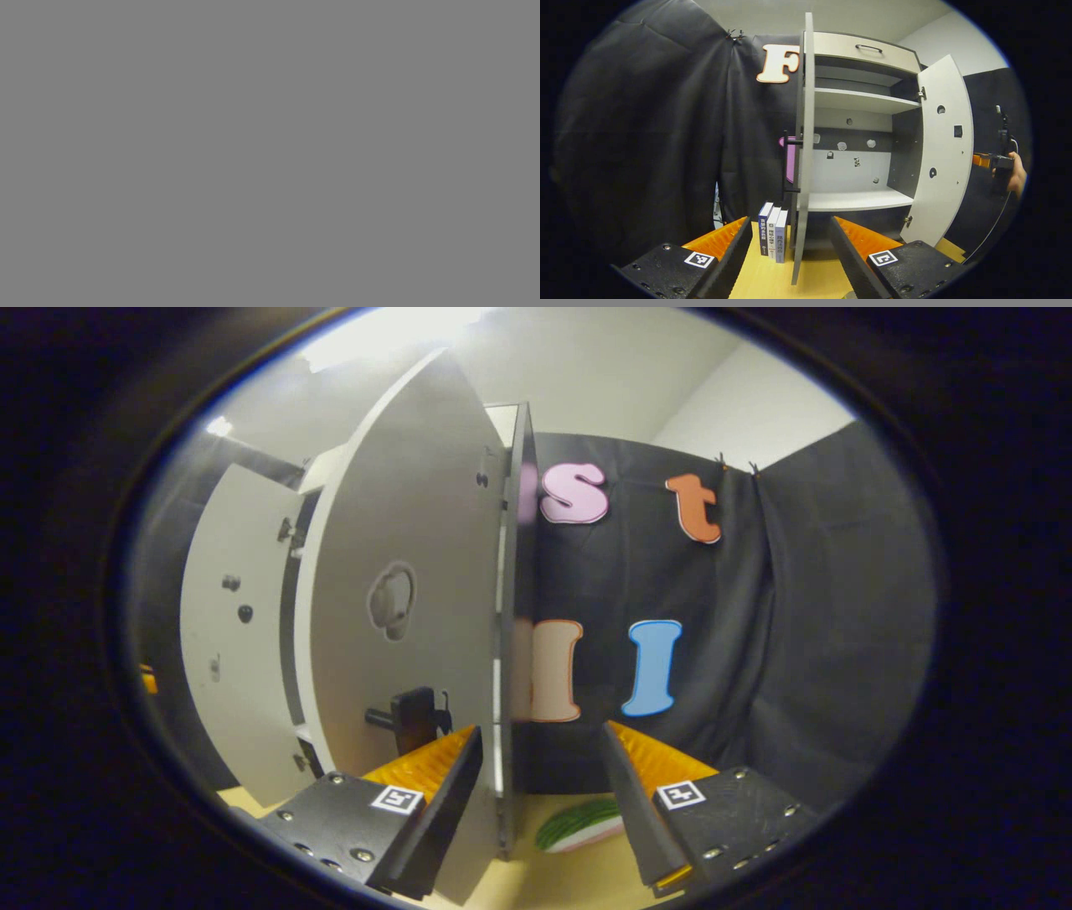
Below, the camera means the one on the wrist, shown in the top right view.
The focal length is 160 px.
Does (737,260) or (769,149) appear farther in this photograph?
(769,149)

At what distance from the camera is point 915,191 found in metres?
0.532

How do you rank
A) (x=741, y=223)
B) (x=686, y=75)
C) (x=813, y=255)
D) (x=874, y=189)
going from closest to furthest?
(x=741, y=223) < (x=686, y=75) < (x=813, y=255) < (x=874, y=189)

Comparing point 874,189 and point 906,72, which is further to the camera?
point 874,189

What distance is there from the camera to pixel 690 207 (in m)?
0.486

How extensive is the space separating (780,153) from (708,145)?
0.371 metres

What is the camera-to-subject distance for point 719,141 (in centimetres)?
72.4

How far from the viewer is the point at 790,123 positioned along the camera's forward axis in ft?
2.733

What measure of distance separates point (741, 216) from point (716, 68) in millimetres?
950

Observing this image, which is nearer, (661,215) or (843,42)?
(661,215)

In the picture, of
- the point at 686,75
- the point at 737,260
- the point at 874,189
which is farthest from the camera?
the point at 874,189

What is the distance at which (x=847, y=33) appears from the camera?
1.558ft

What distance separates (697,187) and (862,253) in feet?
2.271

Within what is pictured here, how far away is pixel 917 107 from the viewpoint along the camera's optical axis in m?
0.550

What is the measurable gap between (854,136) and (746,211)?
77.6cm

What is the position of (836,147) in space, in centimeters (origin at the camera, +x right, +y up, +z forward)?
(15.0, 1.2, 76.7)

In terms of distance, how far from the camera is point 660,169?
0.360m

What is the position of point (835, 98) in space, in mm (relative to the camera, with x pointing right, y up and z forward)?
(119, 224, 590)

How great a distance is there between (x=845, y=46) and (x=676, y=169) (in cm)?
80.6

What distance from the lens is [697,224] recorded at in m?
0.511

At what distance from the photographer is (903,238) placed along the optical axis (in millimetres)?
501

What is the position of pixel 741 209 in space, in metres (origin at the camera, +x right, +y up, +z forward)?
(-0.369, -0.401, 0.824)

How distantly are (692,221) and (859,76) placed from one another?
1.063m
